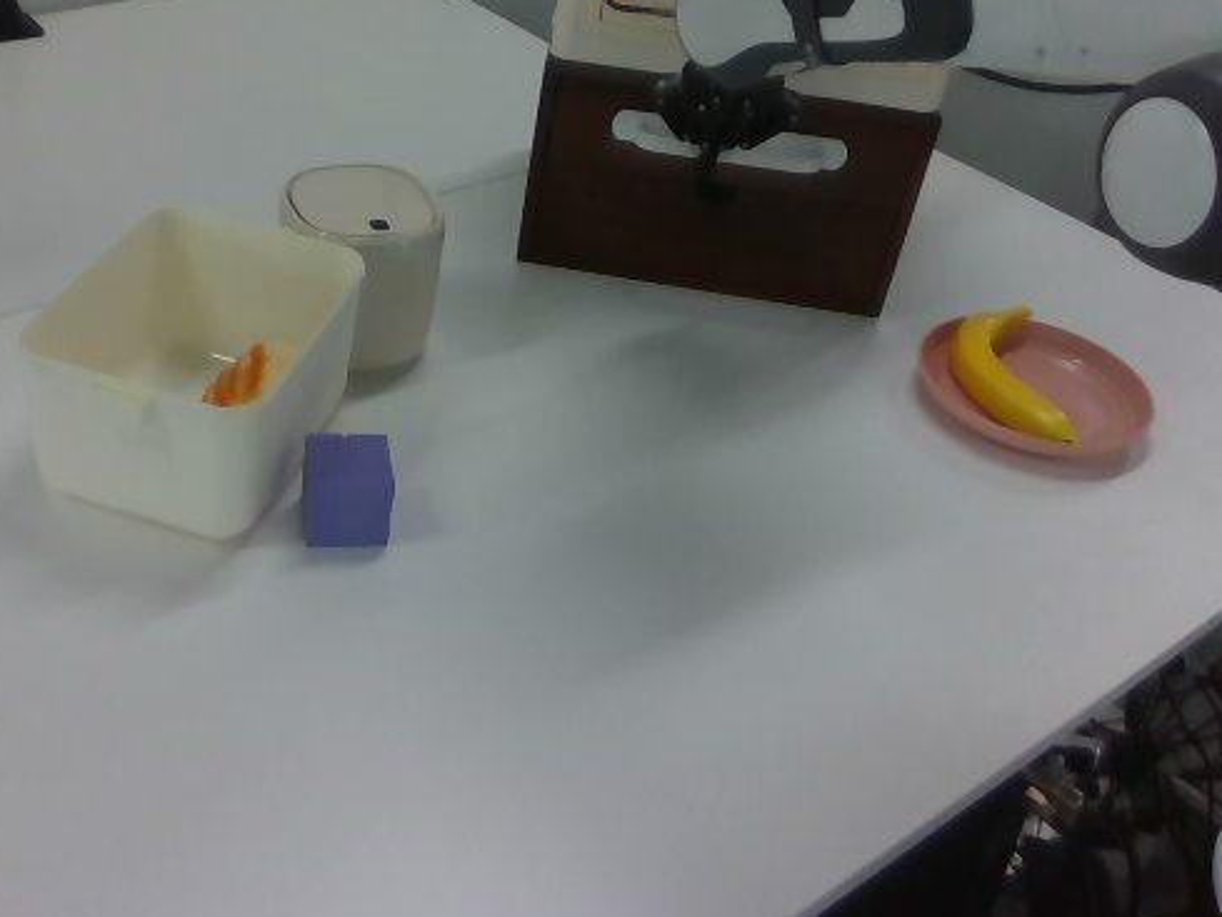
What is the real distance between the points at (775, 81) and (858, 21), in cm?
30.6
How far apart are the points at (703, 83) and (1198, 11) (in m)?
0.530
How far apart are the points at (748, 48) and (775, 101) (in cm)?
26.5
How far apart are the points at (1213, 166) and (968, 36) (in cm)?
21.3
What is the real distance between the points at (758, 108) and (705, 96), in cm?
4.5
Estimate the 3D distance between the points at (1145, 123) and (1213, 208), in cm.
5.1
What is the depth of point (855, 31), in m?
0.892
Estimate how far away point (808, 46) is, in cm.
93.2
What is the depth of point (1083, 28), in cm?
78.2
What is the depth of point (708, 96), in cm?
123.7
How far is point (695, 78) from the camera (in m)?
1.224
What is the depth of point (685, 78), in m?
1.228
